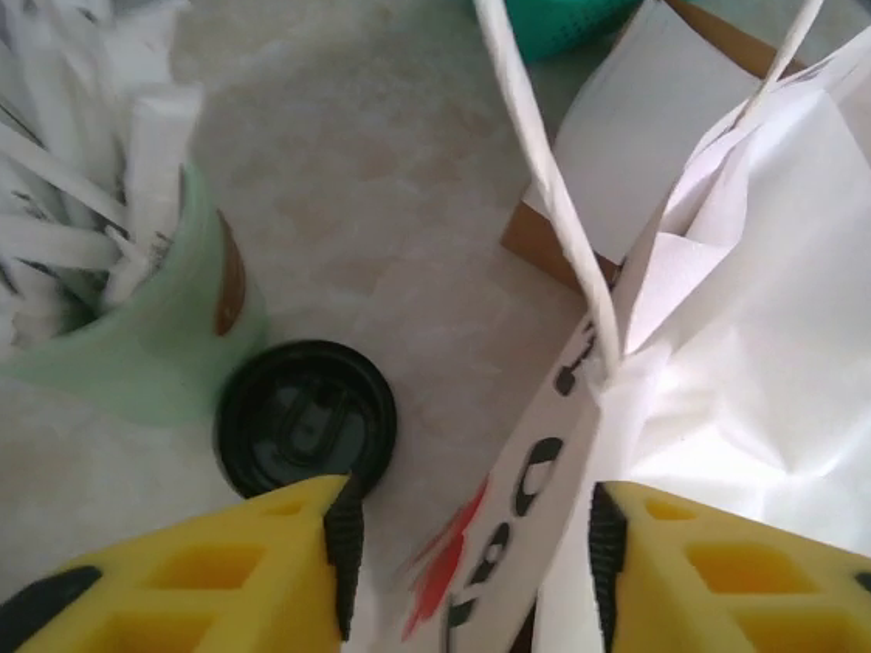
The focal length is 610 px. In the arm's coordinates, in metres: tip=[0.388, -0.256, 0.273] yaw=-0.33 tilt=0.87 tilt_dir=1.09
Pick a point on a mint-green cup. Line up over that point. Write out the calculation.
Mint-green cup: pixel (152, 362)
Going straight down, the gripper lands at: (394, 535)
Error right in the image ≈ -0.104 m
Error up in the image ≈ 0.062 m
Image right, in the arm's axes = (cos(yaw), sin(yaw)) = (cos(-0.33), sin(-0.33)) = (0.946, -0.324)
Image up, in the arm's axes = (-sin(yaw), cos(yaw)) = (0.324, 0.946)
Move = error right · image right + error up · image up = -0.104 · (0.946, -0.324) + 0.062 · (0.324, 0.946) = (-0.078, 0.092) m
New position = tip + move = (0.388, -0.256) + (-0.078, 0.092) = (0.310, -0.164) m
Distance to move = √((-0.078)² + 0.092²) = 0.121 m
Lined up before the move (within 0.02 m)? 0.121 ≥ 0.02, so no
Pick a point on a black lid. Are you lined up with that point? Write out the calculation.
Black lid: pixel (307, 411)
Going straight down, the gripper lands at: (394, 535)
Error right in the image ≈ -0.050 m
Error up in the image ≈ 0.061 m
Image right, in the arm's axes = (cos(yaw), sin(yaw)) = (cos(-0.33), sin(-0.33)) = (0.946, -0.324)
Image up, in the arm's axes = (-sin(yaw), cos(yaw)) = (0.324, 0.946)
Move = error right · image right + error up · image up = -0.050 · (0.946, -0.324) + 0.061 · (0.324, 0.946) = (-0.028, 0.074) m
New position = tip + move = (0.388, -0.256) + (-0.028, 0.074) = (0.360, -0.182) m
Distance to move = √((-0.028)² + 0.074²) = 0.079 m
Lined up (within 0.02 m)? 0.079 ≥ 0.02, so no
